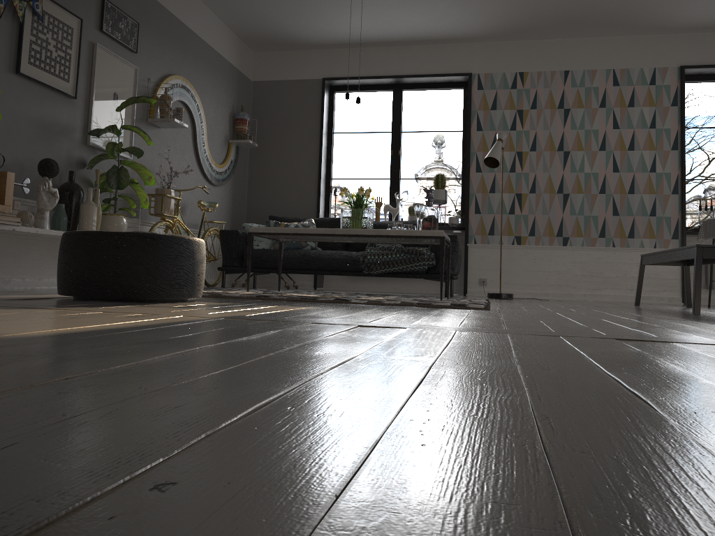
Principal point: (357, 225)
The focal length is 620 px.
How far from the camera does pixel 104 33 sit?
4.88 metres

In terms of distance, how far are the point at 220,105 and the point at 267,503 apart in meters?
6.93

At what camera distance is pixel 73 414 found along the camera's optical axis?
2.17 ft

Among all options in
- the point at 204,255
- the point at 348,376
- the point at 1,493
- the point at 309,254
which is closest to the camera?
the point at 1,493

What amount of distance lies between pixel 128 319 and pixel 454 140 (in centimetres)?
3752

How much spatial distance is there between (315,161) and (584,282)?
135 inches

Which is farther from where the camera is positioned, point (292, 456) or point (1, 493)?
point (292, 456)

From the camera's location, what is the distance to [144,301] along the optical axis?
9.93 ft

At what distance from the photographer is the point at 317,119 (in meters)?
7.68

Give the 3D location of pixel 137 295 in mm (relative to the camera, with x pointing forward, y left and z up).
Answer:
(2942, 1049, -332)

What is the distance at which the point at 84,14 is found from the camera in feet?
15.3

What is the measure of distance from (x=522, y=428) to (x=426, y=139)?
1526 inches

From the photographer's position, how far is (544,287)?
6936 millimetres

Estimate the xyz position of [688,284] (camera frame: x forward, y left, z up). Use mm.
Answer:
(5406, -2899, -513)

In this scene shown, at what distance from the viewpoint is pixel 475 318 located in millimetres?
2656

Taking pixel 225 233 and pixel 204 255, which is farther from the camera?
pixel 225 233

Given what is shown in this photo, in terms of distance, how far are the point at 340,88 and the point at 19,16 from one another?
4381 mm

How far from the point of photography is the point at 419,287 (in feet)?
24.6

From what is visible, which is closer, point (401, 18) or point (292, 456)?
point (292, 456)

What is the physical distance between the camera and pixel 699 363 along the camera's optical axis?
1.32m

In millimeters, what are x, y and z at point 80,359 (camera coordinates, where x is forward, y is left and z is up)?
(1037, 465, -224)

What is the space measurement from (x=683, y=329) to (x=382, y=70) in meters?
5.68

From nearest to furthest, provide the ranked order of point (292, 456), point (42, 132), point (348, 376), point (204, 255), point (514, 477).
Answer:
point (514, 477)
point (292, 456)
point (348, 376)
point (204, 255)
point (42, 132)
